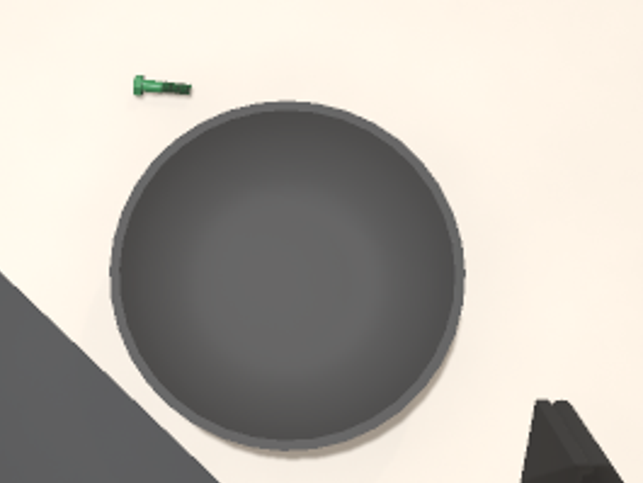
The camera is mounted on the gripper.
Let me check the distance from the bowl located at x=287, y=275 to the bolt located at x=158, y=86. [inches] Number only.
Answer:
3.0
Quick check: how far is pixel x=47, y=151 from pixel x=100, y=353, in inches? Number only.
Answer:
2.8
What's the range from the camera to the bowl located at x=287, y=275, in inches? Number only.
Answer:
12.3
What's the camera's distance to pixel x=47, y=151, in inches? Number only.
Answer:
12.6
